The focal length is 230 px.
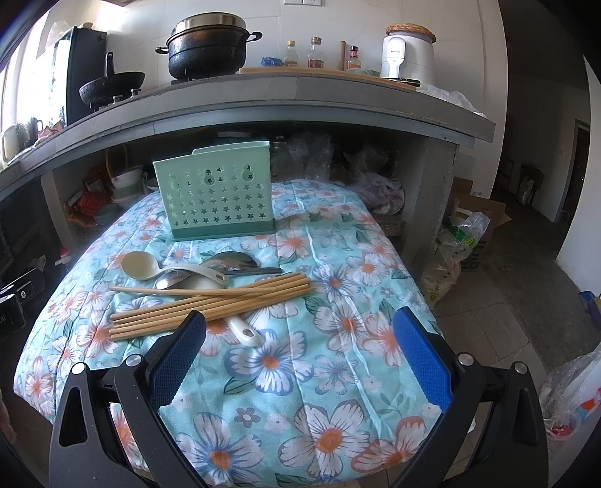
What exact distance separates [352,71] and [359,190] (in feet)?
1.413

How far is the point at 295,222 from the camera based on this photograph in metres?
0.395

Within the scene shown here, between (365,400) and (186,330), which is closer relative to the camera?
(186,330)

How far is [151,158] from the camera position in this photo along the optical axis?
97.3cm

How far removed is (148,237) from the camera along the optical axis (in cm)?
36.1

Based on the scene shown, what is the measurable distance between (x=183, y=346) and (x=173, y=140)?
1146mm

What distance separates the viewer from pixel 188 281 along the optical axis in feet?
0.837

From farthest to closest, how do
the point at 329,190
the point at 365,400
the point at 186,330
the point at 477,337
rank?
the point at 477,337 → the point at 329,190 → the point at 365,400 → the point at 186,330

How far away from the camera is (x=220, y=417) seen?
0.137m

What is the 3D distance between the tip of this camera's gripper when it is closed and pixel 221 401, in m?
0.109

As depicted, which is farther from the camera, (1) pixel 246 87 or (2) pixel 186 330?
(1) pixel 246 87

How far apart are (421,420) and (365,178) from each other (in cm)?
72.6

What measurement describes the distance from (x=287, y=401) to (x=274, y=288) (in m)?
0.125

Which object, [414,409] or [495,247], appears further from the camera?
[495,247]

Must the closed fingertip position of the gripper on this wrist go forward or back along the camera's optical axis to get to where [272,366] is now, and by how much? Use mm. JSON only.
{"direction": "forward", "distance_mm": 56}

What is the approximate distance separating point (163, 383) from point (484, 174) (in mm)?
1741

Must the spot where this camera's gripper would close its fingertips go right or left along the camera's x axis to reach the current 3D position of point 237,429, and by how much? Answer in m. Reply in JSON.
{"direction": "left", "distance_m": 0.047}

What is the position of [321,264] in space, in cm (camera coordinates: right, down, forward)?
(3.2, 2.2, 31.3)

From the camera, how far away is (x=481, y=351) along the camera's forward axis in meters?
0.655

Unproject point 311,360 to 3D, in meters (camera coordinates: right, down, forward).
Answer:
(0.013, 0.103, 0.194)

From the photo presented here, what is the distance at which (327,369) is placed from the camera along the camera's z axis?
0.608 ft

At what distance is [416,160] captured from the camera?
0.606 m

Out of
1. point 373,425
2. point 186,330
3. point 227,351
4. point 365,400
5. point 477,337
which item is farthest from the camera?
point 477,337

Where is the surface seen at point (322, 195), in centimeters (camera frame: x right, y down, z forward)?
(5.5, -11.9, 51.7)

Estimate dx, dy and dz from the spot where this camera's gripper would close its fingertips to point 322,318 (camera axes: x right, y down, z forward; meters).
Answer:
(0.025, 0.037, 0.105)

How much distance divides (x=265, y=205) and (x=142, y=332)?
25.0 centimetres

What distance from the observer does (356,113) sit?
0.486 m
